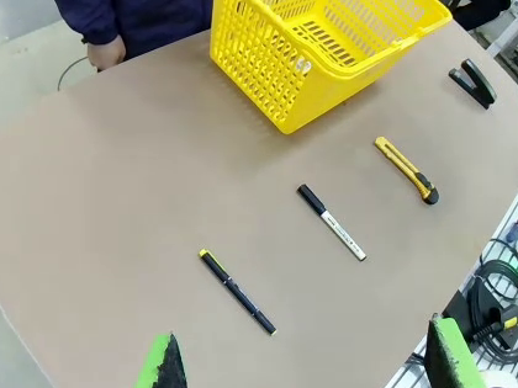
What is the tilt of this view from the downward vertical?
34°

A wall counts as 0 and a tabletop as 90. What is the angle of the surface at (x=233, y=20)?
8°

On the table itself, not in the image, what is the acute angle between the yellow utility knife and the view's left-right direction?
50°

